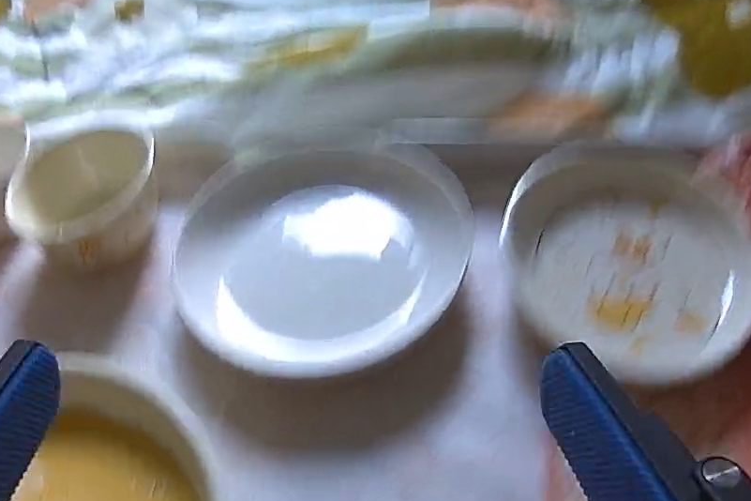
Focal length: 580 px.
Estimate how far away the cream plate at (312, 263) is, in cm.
37.9
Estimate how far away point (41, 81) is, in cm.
102.0
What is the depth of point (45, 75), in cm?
102.9
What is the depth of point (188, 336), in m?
0.356
